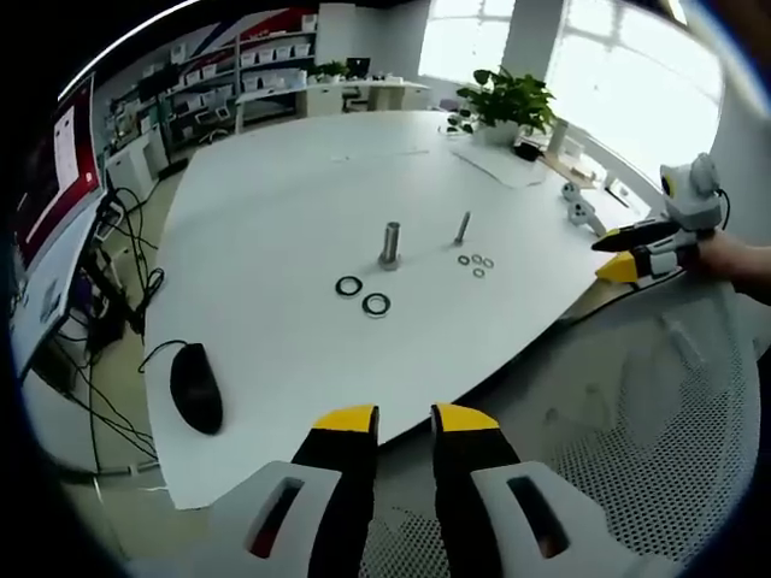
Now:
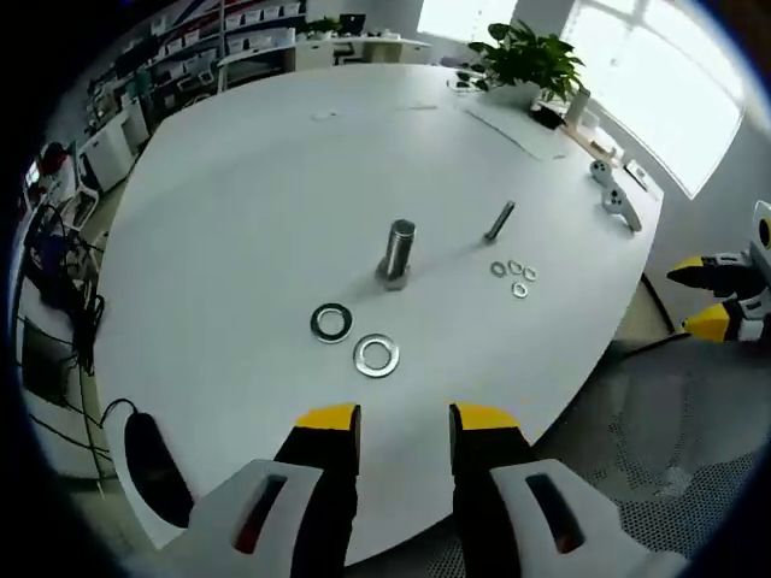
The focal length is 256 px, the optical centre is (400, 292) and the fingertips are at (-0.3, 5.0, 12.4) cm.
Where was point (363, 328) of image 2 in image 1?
[369, 290]
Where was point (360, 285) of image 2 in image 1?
[368, 267]
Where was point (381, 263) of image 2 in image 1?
[382, 253]
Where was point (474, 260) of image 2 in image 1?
[446, 254]
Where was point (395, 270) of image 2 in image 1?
[390, 256]
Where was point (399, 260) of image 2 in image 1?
[392, 248]
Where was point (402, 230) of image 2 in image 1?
[393, 226]
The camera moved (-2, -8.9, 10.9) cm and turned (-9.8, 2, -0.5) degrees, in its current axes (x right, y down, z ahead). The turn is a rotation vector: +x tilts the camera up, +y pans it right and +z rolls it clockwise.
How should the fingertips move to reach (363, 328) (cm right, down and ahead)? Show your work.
Same point in image 1: (369, 290)
Lens distortion: small
With the camera's turn undone = (369, 290) rotated by (9.8, -2, 0.5) degrees = (359, 245)
Shift in y = 245 - 328 = -83 px
Pixels from centre = 245 - 292 = -47 px
Depth = (focal length * move down - pixels from centre * move ahead) / shift = (256 * (-8.9) - (-47) * 10.9) / (-83) = (-2278.4 - (-512.3)) / (-83) = -1766.1 / (-83) = 21.3 cm
Right of the camera = (x - centre x) * depth / focal length = (363 - 400) * 21.3 / 256 = -3.1 cm
Down from the camera = (y - centre y) * depth / focal length = (328 - 292) * 21.3 / 256 = 3.0 cm
Offset = (right, down, depth) - fingertips = (-3.1, 3.0, 21.3) - (-0.3, 5.0, 12.4) = (-2.8, -2.0, 8.9) cm
Would the fingertips close on that exact spot? no
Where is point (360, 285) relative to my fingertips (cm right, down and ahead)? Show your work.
Same point in image 1: (368, 267)
Lens distortion: small
With the camera's turn undone = (368, 267) rotated by (9.8, -2, 0.5) degrees = (358, 221)
Shift in y = 221 - 285 = -64 px
Pixels from centre = 221 - 292 = -71 px
Depth = (focal length * move down - pixels from centre * move ahead) / shift = (256 * (-8.9) - (-71) * 10.9) / (-64) = (-2278.4 - (-773.9)) / (-64) = -1504.5 / (-64) = 23.5 cm
Right of the camera = (x - centre x) * depth / focal length = (360 - 400) * 23.5 / 256 = -3.7 cm
Down from the camera = (y - centre y) * depth / focal length = (285 - 292) * 23.5 / 256 = -0.6 cm
Offset = (right, down, depth) - fingertips = (-3.7, -0.6, 23.5) - (-0.3, 5.0, 12.4) = (-3.4, -5.6, 11.1) cm
Would the fingertips close on that exact spot? no
